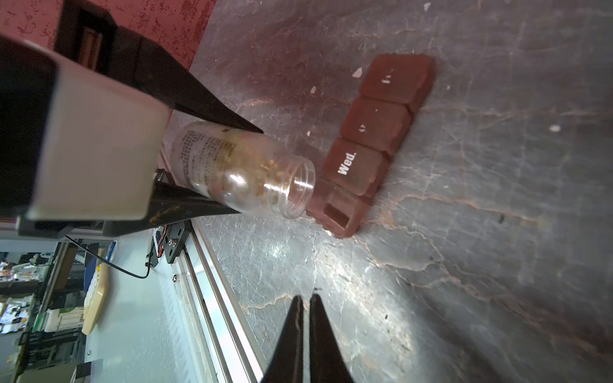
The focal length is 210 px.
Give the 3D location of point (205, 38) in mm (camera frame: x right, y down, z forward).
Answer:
(-227, -322, 500)

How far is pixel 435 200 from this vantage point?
12.5cm

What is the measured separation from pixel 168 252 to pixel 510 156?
40.7cm

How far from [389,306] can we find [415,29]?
0.178 m

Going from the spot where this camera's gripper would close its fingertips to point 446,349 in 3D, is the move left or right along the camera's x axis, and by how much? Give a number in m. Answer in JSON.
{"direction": "right", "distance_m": 0.073}

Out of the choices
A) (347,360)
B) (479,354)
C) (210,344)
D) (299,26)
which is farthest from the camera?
(299,26)

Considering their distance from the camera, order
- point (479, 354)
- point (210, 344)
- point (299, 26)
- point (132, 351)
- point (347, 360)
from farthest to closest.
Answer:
1. point (132, 351)
2. point (299, 26)
3. point (210, 344)
4. point (347, 360)
5. point (479, 354)

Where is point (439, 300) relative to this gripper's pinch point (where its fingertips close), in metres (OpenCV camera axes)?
(0.073, 0.006, 0.019)

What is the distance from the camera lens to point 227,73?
368 mm

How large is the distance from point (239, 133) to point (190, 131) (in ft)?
0.122

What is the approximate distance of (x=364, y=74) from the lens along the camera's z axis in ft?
0.584

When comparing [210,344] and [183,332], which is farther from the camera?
[183,332]

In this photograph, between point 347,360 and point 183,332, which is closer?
point 347,360

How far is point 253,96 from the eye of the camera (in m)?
0.293

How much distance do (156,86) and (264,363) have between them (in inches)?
8.06

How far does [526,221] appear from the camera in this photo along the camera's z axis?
9.9cm

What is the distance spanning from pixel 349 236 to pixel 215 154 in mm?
97

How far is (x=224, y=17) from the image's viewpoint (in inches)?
17.41

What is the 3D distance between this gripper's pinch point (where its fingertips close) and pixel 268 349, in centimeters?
12.0

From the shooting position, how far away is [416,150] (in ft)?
0.450

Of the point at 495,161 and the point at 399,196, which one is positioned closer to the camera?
the point at 495,161

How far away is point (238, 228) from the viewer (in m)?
0.248

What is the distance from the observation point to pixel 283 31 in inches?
10.85

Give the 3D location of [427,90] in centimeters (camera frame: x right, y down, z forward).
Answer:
(7.6, -5.4, 13.1)

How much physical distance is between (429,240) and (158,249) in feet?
1.356

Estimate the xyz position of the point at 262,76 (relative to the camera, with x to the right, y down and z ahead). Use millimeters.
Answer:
(-54, -138, 288)

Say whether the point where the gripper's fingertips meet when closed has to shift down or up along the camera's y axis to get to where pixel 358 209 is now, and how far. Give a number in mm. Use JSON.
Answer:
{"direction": "up", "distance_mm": 37}
